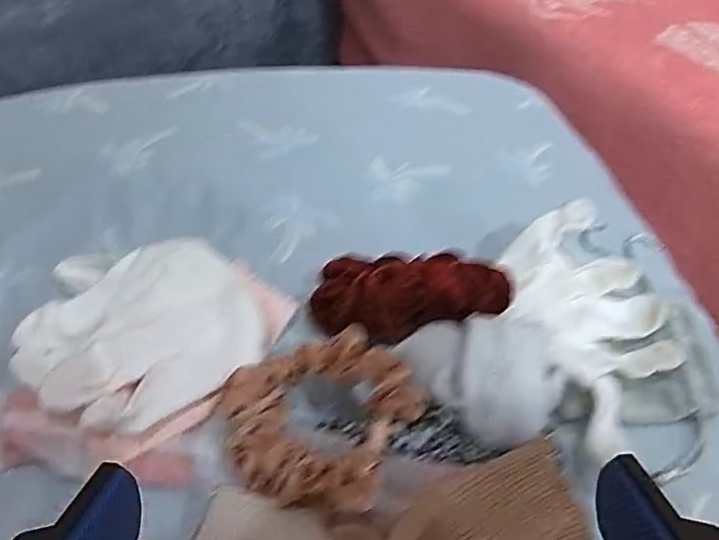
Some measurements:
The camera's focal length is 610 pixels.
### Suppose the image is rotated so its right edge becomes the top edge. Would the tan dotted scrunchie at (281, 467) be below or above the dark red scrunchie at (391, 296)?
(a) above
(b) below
b

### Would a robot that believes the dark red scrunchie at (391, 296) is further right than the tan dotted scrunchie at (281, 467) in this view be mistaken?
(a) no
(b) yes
a

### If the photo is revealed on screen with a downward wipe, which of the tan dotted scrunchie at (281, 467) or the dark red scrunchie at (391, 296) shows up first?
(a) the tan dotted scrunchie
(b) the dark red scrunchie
b

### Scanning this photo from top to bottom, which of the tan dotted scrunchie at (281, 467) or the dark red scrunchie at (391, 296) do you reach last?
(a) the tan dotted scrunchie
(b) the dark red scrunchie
a

